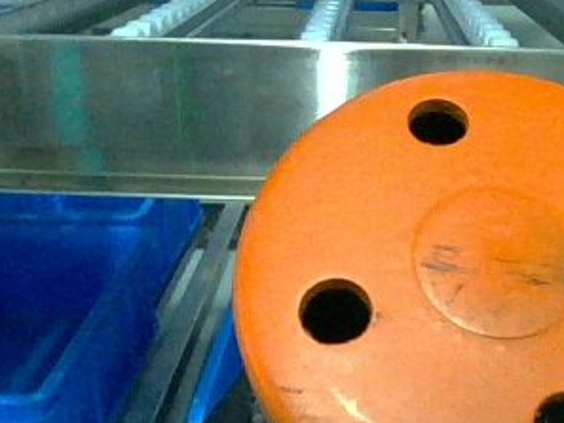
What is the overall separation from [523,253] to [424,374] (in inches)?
0.52

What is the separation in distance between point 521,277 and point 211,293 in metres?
1.24

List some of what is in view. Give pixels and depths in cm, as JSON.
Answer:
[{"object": "orange cap", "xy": [500, 334], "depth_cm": 6.2}]

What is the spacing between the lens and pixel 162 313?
1.24 metres

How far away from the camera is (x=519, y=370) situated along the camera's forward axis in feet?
0.20

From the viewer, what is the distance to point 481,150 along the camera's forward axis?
67mm

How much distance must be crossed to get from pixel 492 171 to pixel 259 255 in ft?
0.07

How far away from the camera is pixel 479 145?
0.221ft

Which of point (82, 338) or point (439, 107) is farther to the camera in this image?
point (82, 338)

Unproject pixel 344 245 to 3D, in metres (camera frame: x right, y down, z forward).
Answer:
(0.005, 0.003, 0.065)

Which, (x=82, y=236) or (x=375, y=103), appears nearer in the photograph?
(x=375, y=103)

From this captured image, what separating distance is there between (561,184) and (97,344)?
91.2 centimetres

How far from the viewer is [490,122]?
0.224 feet

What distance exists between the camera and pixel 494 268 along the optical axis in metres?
0.06

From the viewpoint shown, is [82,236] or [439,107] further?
[82,236]

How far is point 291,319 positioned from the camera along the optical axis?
0.215 ft

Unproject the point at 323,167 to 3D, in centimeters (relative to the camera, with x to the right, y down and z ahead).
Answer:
(0.4, -0.4, 6.8)

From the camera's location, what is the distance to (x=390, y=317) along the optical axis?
0.208 feet
